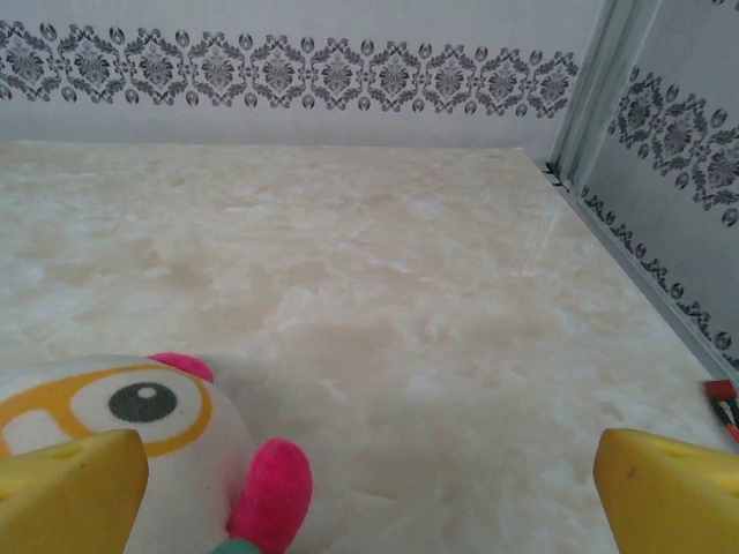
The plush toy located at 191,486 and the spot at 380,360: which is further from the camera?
spot at 380,360
